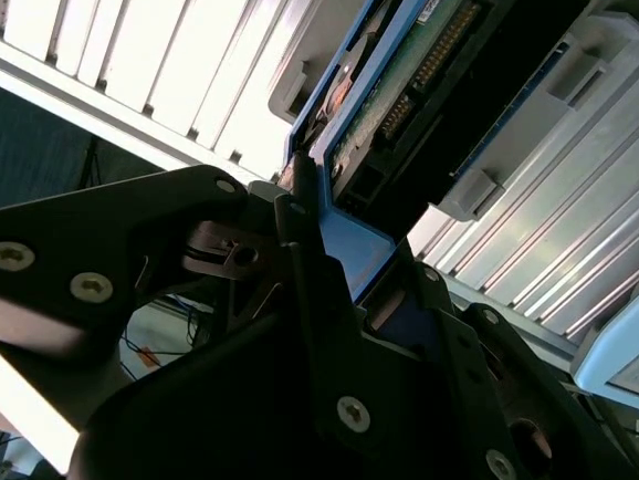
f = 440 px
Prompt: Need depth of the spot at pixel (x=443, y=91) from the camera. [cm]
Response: 11.8

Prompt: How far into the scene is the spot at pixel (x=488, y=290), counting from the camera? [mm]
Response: 448

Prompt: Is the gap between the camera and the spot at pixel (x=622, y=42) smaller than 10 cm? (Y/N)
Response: N

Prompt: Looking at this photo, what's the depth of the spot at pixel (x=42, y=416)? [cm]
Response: 6.5

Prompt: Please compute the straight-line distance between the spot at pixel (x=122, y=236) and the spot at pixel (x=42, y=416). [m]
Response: 0.032

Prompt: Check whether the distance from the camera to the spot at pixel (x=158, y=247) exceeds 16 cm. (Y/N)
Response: N

